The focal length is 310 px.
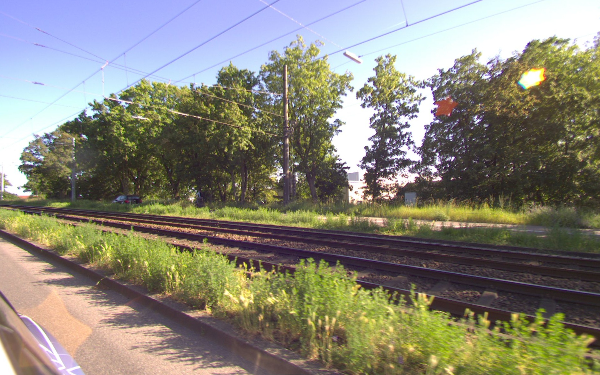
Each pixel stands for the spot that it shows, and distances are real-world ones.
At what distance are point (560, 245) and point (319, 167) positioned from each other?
906 inches

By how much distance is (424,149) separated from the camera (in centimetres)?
2750

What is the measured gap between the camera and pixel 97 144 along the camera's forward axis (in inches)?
1500

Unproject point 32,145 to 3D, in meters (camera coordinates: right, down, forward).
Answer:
(-45.23, -6.83, 53.53)

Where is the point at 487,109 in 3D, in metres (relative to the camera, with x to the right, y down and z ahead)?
(12.98, -5.06, 21.08)

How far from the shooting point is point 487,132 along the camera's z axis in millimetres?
22779

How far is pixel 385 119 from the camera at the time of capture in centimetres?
2578

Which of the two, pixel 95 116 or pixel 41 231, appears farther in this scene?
pixel 95 116

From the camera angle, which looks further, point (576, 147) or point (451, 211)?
point (576, 147)

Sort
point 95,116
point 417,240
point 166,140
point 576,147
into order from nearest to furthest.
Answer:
point 417,240
point 576,147
point 166,140
point 95,116

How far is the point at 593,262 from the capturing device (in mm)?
6191

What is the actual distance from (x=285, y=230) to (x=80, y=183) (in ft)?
228

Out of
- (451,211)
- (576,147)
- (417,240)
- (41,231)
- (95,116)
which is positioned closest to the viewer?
(417,240)

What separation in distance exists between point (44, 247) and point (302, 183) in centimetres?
2830

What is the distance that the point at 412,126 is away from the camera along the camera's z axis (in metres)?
24.7

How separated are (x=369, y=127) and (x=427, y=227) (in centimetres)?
1952

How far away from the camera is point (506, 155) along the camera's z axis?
859 inches

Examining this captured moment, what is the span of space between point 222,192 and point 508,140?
101ft

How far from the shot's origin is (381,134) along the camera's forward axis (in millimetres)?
25384

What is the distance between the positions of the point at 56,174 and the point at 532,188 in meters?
67.4

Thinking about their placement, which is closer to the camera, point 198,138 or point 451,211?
point 451,211

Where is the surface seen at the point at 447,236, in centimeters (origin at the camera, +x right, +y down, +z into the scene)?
(439, 139, 899)

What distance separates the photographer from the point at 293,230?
1148 centimetres
